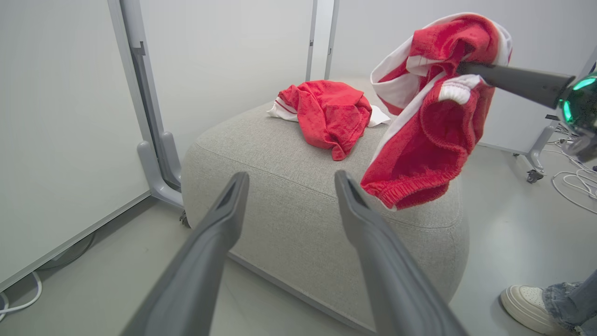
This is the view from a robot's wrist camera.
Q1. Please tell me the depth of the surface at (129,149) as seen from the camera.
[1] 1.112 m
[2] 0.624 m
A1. 2

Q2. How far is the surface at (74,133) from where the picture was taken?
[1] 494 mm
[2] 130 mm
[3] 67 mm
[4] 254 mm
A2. 1

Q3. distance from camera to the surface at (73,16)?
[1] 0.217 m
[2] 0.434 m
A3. 2

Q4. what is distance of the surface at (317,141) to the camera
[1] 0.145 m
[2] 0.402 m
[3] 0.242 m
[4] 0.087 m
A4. 2

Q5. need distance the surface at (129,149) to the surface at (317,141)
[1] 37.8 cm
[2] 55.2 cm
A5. 2

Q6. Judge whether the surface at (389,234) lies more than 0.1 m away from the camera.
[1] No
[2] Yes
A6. 1

